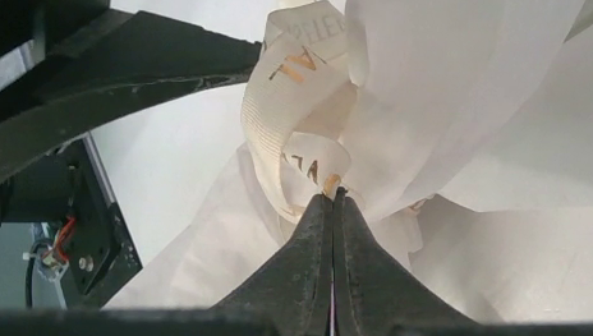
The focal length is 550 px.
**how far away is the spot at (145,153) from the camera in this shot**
46.8 cm.

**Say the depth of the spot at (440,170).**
Close to 15.7 cm.

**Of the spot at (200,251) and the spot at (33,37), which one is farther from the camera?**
The spot at (200,251) sits farther back.

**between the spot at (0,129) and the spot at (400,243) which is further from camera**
It's the spot at (400,243).

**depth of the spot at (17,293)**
The spot at (17,293) sits about 62.9 cm away.

